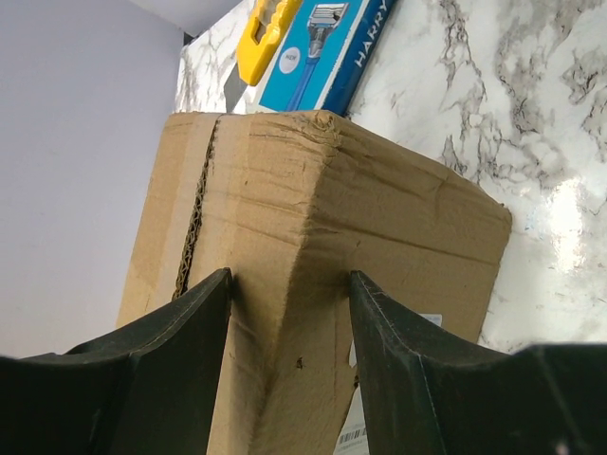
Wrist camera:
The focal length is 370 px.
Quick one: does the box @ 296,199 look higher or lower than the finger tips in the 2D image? higher
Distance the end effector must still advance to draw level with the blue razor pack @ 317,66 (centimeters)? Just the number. 27.4
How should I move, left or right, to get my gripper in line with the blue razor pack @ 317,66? right
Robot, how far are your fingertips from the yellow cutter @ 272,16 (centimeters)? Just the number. 11.2
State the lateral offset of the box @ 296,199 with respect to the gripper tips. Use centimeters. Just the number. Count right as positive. 0.3
